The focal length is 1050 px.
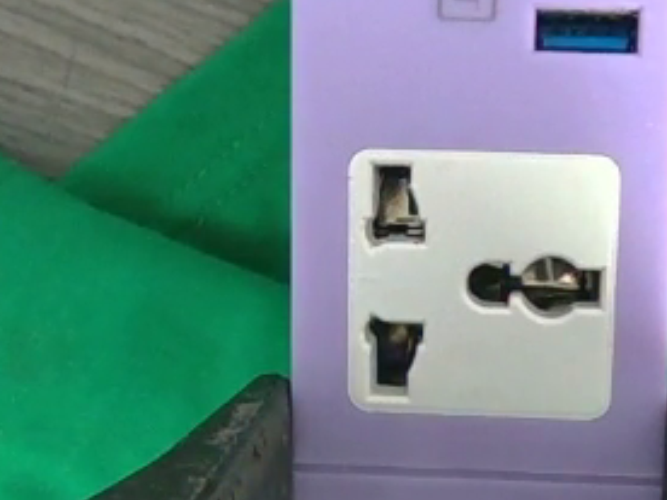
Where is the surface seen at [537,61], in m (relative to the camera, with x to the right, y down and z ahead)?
(0.024, -0.022, 0.121)

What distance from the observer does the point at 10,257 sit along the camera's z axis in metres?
0.175

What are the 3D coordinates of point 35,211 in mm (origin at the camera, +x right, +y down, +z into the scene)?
(-47, -6, 175)

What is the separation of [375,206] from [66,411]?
0.261 ft

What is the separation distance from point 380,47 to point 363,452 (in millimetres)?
50

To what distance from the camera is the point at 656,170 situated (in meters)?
0.121

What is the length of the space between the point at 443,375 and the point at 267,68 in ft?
0.231

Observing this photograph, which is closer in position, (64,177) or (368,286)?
(368,286)

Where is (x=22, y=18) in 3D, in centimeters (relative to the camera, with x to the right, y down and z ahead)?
(-4.8, -3.6, 17.4)

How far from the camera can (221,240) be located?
18.3cm

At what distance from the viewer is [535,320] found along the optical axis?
126 millimetres

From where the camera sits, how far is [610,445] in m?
0.126

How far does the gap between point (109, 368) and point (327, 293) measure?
2.48 inches

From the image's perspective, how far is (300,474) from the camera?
13.4 cm

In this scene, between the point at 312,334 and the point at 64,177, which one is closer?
the point at 312,334

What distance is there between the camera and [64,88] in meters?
0.178

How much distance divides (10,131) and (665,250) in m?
0.109

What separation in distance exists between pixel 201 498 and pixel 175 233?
8.7 centimetres

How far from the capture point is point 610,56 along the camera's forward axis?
0.120 meters

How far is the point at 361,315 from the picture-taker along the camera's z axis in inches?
5.11

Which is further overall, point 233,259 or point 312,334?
point 233,259
